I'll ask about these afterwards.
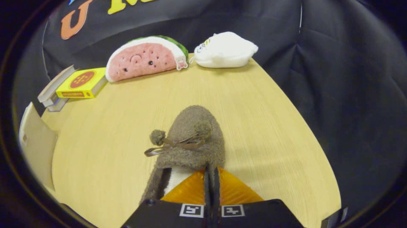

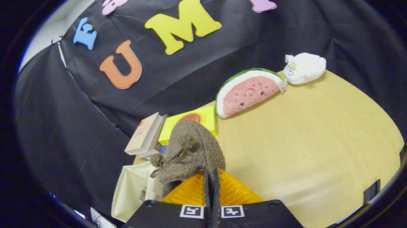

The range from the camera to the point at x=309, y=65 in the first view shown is 50 cm.
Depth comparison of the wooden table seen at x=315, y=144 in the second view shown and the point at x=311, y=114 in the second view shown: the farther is the point at x=311, y=114 in the second view shown.
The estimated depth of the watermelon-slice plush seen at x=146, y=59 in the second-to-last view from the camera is 37 cm.
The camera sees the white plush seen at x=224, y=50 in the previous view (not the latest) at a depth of 36 cm.
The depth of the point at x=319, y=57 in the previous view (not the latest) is 41 cm.
